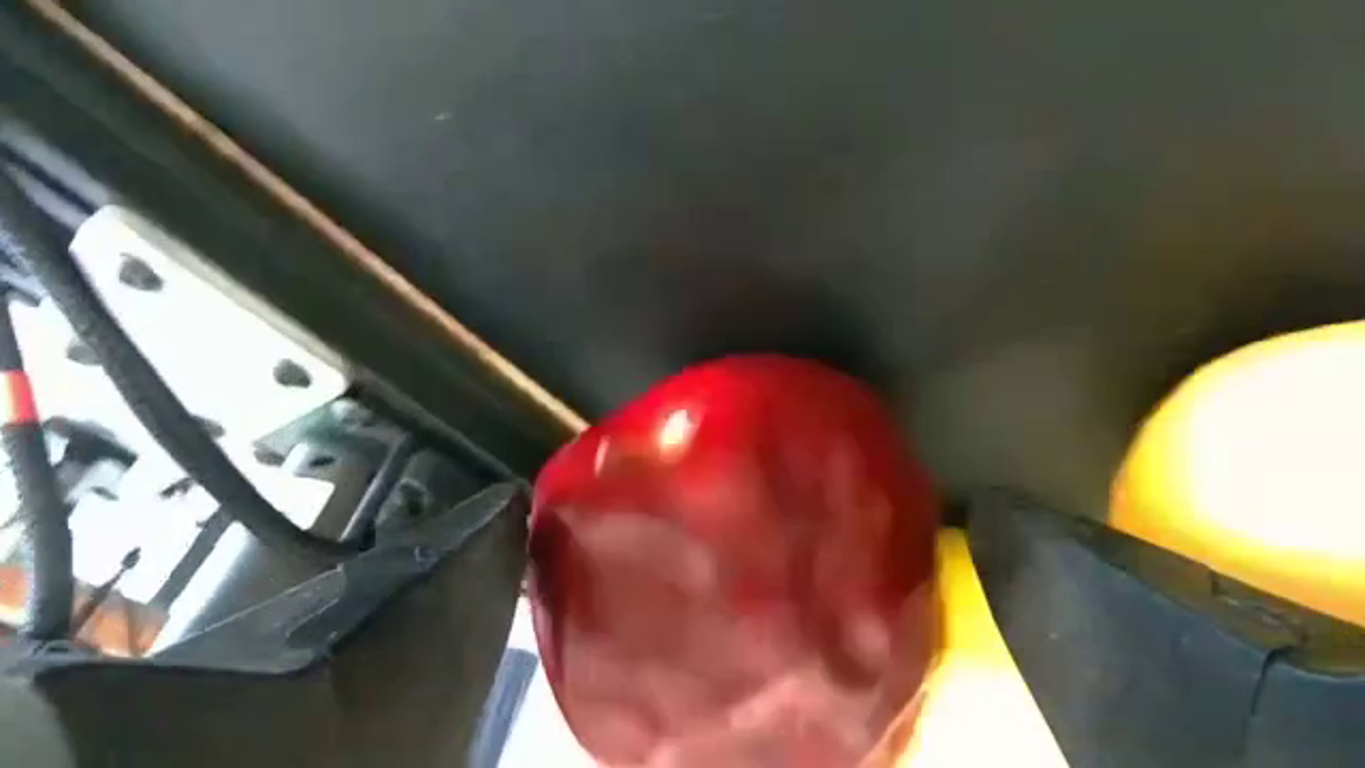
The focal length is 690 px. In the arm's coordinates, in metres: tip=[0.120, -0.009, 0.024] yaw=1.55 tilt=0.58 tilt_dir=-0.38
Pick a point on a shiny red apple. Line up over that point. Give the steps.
Shiny red apple: at (734, 560)
Going straight down, the gripper lands at: (752, 511)
Offset right in the image ≈ -0.001 m
Offset up in the image ≈ 0.010 m (as if seen from straight overhead; perspective puts the point's pixel below the landing spot)
Image right, in the arm's axes = (cos(yaw), sin(yaw)) = (cos(1.55), sin(1.55)) = (0.021, 1.000)
Image up, in the arm's axes = (-sin(yaw), cos(yaw)) = (-1.000, 0.021)
Move = offset right * image right + offset up * image up = -0.001 * (0.021, 1.000) + 0.010 * (-1.000, 0.021) = (-0.010, -0.001) m
Target = tip + move = (0.120, -0.009) + (-0.010, -0.001) = (0.110, -0.010) m
Length of the move = sqrt((-0.010)^2 + (-0.001)^2) = 0.010 m
Lined up already (within 0.02 m)? 0.010 < 0.02, so yes
